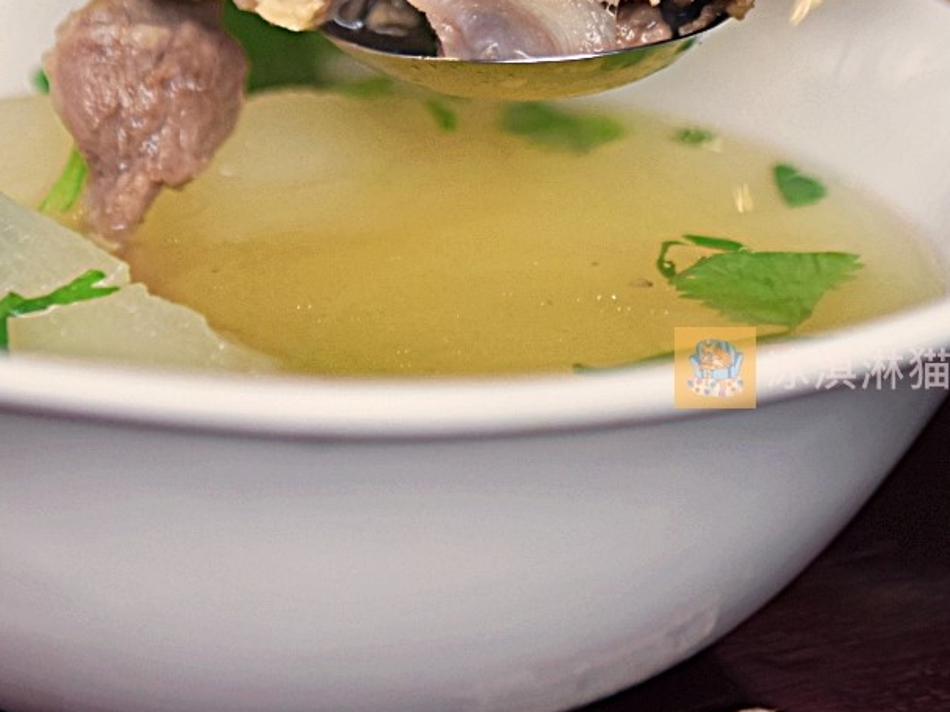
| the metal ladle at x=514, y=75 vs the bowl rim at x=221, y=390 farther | metal ladle |
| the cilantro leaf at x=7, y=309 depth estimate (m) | 0.316 |
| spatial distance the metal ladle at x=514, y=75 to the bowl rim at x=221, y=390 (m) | 0.084 |
